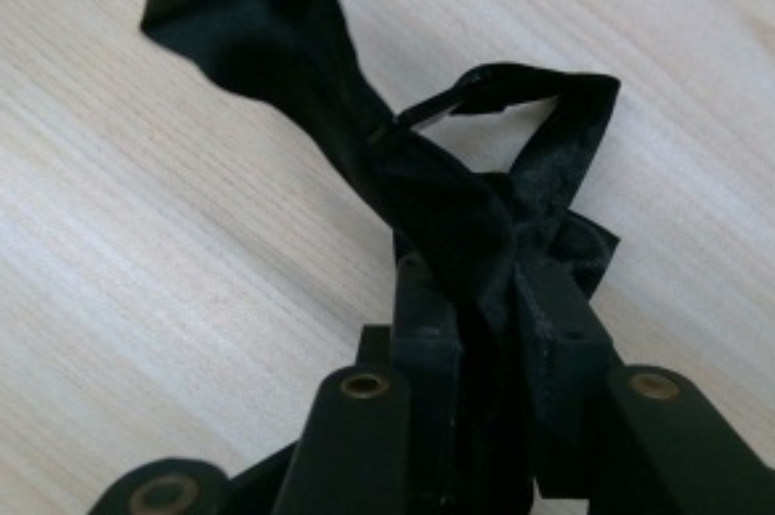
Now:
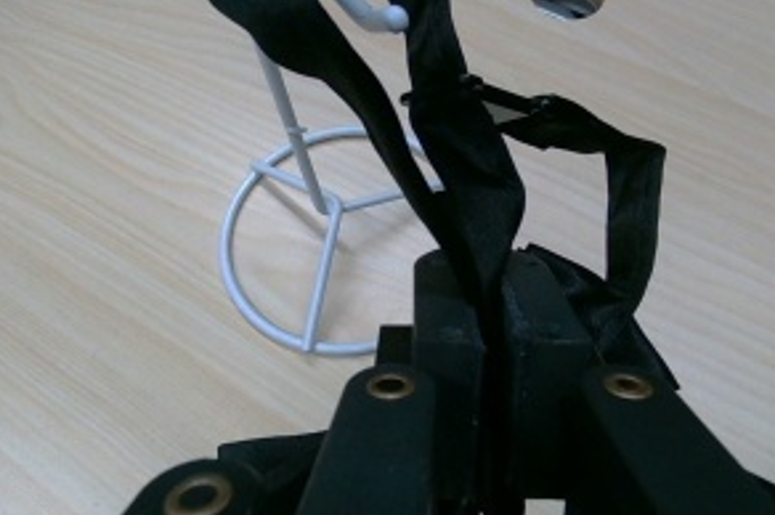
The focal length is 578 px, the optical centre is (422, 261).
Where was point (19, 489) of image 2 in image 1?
out of view
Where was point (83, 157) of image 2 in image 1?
out of view
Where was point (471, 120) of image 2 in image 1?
moved
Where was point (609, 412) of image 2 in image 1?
on the gripper
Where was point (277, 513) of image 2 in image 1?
on the gripper
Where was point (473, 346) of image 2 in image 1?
on the gripper
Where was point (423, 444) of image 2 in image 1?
on the gripper
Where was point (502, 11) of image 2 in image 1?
out of view
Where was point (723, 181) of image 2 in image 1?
out of view
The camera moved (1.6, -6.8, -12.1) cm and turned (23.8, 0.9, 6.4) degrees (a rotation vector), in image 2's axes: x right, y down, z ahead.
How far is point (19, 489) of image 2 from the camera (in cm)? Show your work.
Same point in image 1: out of view, so can't triangulate
Estimated depth ≈ 25.6 cm
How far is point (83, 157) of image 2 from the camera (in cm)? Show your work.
Same point in image 1: out of view, so can't triangulate
Estimated depth ≈ 33.8 cm
